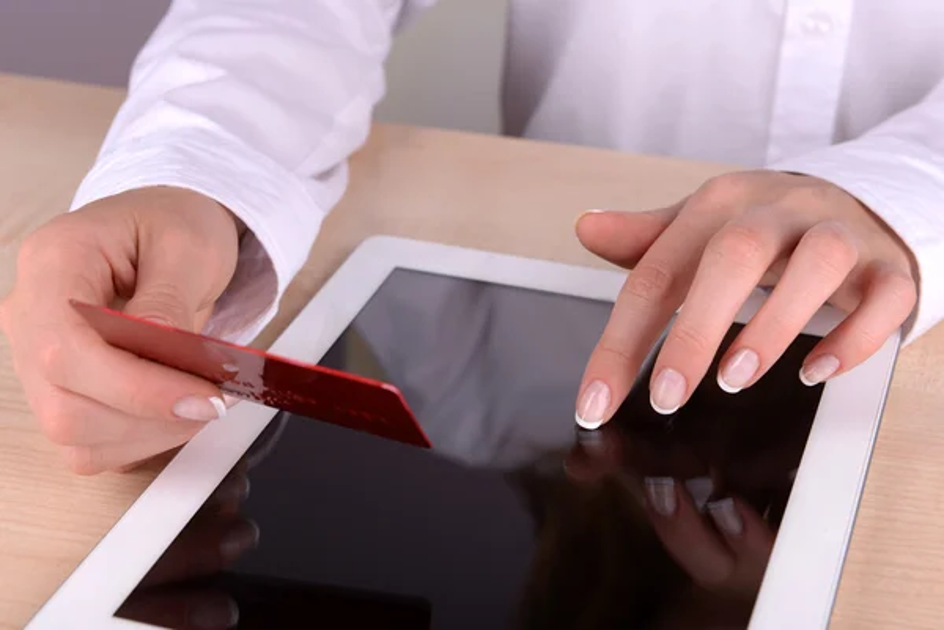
### camera to the red credit card distance pls
Measure in cm. Round it. Number only.
42

### Work out how long the red credit card is. Measure in cm. Round it. Number only.
9

